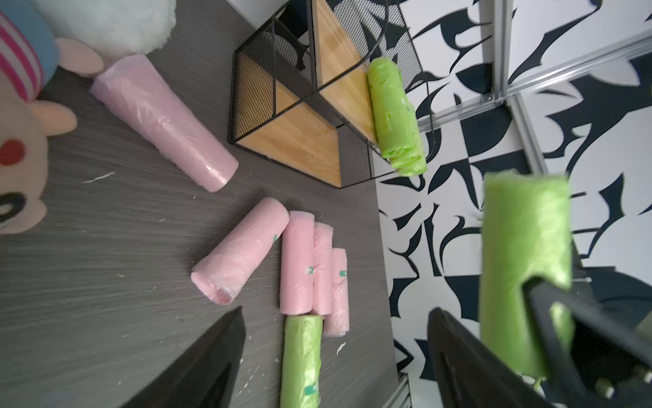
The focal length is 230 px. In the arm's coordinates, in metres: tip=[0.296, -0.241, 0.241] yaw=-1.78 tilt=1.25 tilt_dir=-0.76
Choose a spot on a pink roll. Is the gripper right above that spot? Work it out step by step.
Pink roll: at (130, 88)
Where the gripper would land: (119, 323)
Error right in the image ≈ -0.069 m (measured in the arm's xy plane; from this camera angle, the point appears right of the landing spot)
Error up in the image ≈ 0.174 m
Image right, in the arm's axes = (cos(yaw), sin(yaw)) = (cos(-1.78), sin(-1.78)) = (-0.208, -0.978)
Image up, in the arm's axes = (-sin(yaw), cos(yaw)) = (0.978, -0.208)
Move = error right × image right + error up × image up = -0.069 × (-0.208, -0.978) + 0.174 × (0.978, -0.208) = (0.185, 0.031) m
New position = tip + move = (0.296, -0.241) + (0.185, 0.031) = (0.481, -0.210) m
Distance to move = √(0.185² + 0.031²) = 0.188 m
Lined up (within 0.02 m)? 0.188 ≥ 0.02, so no
